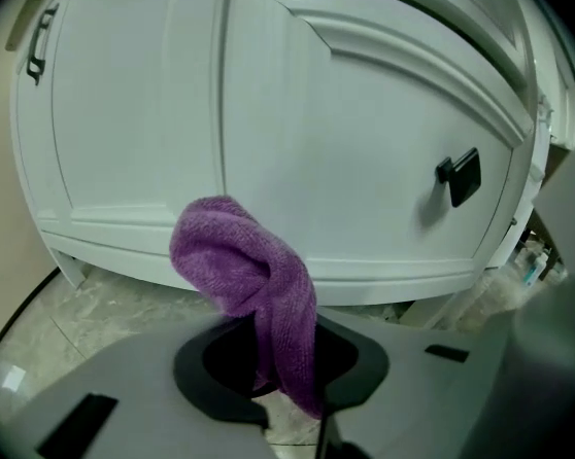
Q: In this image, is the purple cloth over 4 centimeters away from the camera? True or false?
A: true
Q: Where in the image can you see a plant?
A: This photo doesn't show any plant.
